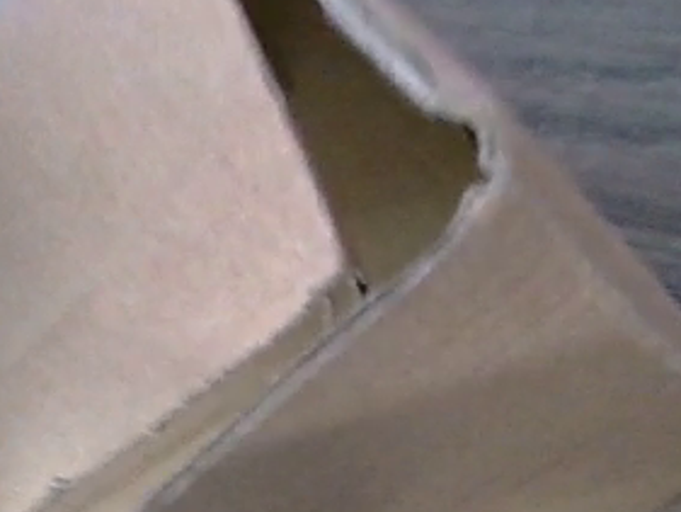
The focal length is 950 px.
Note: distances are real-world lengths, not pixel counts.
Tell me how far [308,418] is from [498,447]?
0.03 m

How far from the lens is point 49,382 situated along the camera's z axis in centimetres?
8.9

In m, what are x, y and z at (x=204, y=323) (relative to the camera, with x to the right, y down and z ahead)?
(-0.011, 0.006, 0.078)

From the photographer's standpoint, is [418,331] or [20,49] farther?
[20,49]

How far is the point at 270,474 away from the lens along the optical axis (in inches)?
3.09

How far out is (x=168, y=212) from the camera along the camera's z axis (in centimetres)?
8.2

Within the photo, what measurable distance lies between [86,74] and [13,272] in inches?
0.83

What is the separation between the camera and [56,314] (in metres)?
0.09

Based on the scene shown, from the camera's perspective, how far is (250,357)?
7.7cm

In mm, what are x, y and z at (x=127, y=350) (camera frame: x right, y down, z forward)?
(-19, 9, 84)

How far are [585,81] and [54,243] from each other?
4.02 inches

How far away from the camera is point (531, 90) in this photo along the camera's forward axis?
0.17 metres

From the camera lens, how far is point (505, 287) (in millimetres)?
74

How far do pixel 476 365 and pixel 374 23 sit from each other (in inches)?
1.15

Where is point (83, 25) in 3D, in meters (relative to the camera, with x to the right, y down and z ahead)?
(-0.025, -0.022, 0.091)

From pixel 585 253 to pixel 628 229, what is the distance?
0.08m

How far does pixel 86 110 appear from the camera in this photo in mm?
90

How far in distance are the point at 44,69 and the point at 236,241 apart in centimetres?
3.2

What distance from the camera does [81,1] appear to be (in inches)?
3.61
